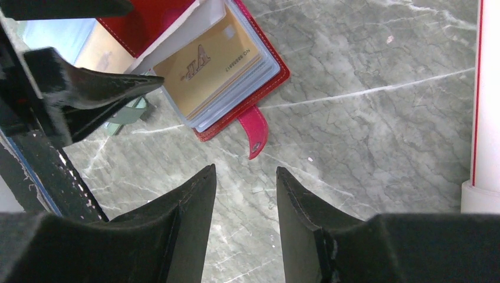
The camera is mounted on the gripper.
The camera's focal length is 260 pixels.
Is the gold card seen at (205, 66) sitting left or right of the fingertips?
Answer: Left
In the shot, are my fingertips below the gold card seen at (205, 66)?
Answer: Yes
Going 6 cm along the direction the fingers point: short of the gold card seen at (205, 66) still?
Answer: Yes
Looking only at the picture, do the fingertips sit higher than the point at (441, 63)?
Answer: No
